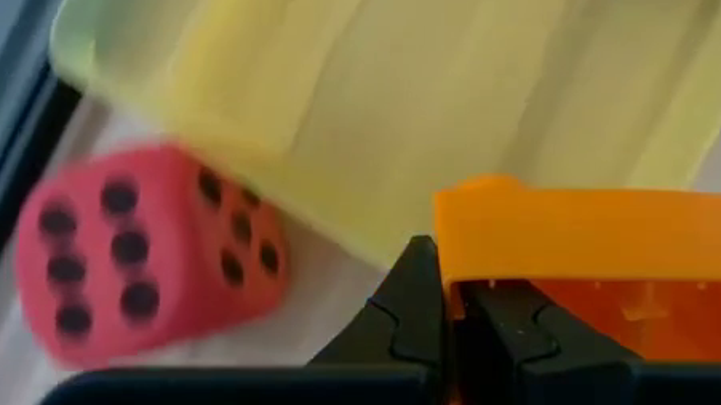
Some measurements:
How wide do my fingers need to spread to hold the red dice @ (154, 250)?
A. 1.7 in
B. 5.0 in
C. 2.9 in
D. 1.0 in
C.
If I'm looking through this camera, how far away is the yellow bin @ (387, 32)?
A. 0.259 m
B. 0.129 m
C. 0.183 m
A.
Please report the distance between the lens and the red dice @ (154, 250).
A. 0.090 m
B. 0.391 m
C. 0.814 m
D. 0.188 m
D.
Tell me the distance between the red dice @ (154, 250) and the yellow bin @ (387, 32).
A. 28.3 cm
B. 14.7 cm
B.
